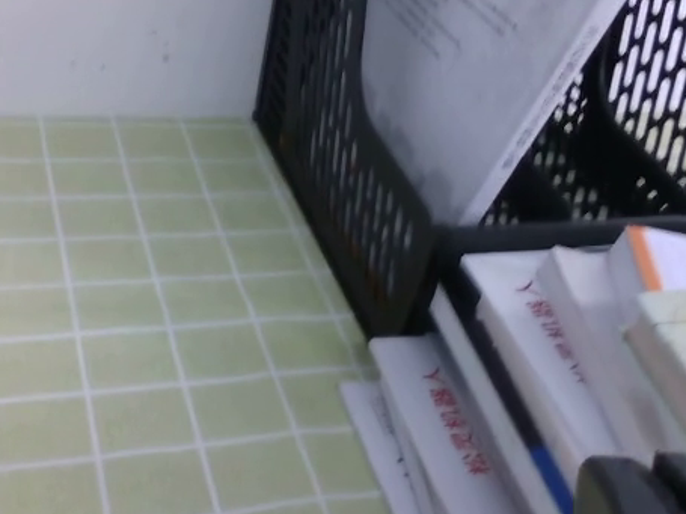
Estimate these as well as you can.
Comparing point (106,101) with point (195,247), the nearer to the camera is point (195,247).
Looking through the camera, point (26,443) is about 419 millimeters away.
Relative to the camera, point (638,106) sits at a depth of 660 millimeters.
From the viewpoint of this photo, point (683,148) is 636 millimeters away.
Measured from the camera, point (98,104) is 651 millimeters away.
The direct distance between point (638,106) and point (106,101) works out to 374 millimeters.
